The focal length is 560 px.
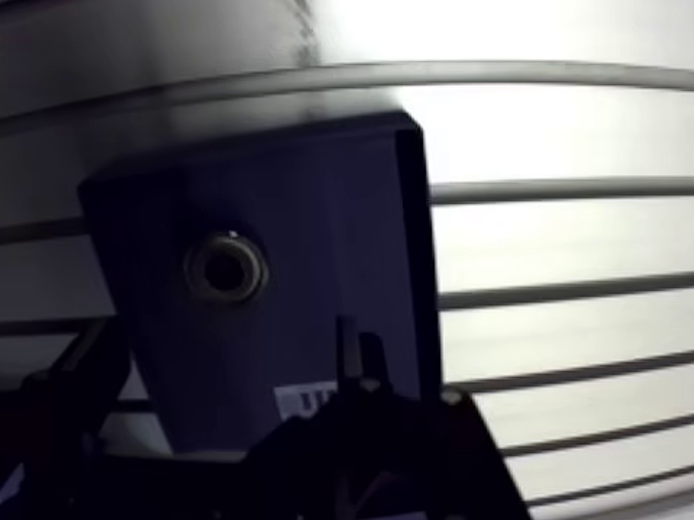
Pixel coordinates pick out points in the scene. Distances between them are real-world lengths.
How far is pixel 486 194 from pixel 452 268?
35 mm

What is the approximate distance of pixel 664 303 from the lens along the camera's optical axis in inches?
9.83

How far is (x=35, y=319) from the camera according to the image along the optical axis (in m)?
0.24

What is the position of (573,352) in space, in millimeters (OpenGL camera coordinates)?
(113, -46, -259)

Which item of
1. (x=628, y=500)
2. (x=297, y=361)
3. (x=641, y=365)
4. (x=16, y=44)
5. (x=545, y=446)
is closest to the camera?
(x=16, y=44)

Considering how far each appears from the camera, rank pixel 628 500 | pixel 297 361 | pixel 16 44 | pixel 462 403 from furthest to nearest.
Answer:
pixel 628 500
pixel 297 361
pixel 16 44
pixel 462 403

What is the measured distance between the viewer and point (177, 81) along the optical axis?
199mm

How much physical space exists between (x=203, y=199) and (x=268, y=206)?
0.03 metres

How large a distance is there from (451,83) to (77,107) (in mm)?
152

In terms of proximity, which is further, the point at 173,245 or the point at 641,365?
the point at 641,365

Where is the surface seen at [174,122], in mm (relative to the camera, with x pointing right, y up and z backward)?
(-67, 54, -206)

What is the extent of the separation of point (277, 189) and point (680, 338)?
223 mm

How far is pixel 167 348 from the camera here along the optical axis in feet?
0.78

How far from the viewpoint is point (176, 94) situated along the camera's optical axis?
0.674 ft

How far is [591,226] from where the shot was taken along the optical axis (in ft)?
0.76

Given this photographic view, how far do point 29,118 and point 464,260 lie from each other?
0.651ft

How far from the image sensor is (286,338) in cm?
24.1

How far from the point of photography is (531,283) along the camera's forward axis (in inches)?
9.49

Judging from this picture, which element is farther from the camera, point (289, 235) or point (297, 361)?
point (297, 361)

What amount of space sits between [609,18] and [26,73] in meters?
0.24

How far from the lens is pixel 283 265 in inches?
8.94

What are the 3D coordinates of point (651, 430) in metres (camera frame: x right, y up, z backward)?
(0.186, -0.102, -0.290)

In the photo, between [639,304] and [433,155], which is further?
[639,304]
